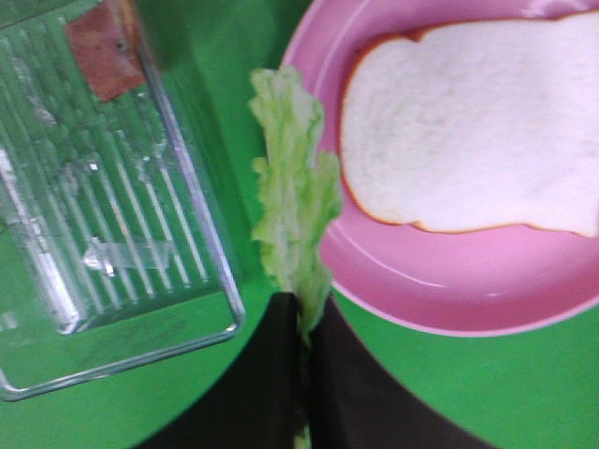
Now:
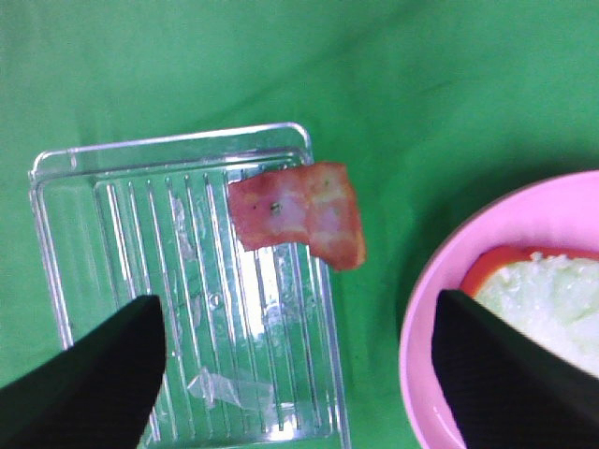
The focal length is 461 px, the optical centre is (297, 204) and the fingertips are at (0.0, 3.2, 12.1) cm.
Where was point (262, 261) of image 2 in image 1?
[124, 111]
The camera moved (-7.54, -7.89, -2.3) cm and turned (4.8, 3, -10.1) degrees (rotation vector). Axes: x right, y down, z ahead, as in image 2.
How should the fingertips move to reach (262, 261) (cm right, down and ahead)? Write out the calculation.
Same point in image 1: (124, 111)
Lens distortion: small
Without the rotation = (124, 111) rotated by (-4.8, -3, 10.1) degrees = (115, 118)
Shift in x = 115 - 262 = -147 px
Pixels from centre = 115 - 297 = -182 px
Depth = (focal length × move right - pixels from centre × move ahead) / shift = (461 × (-7.54) - (-182) × (-2.3)) / (-147) = (-3475.94 - 418.6) / (-147) = -3894.54 / (-147) = 26.5 cm
Right of the camera = (x - centre x) × depth / focal length = (262 - 297) × 26.5 / 461 = -2.0 cm
Down from the camera = (y - centre y) × depth / focal length = (261 - 204) × 26.5 / 461 = 3.3 cm
From the fingertips = (right, down, depth) - fingertips = (-2.0, 3.3, 26.5) - (0.0, 3.2, 12.1) = (-2.0, 0.1, 14.4) cm
Between the fingers? no
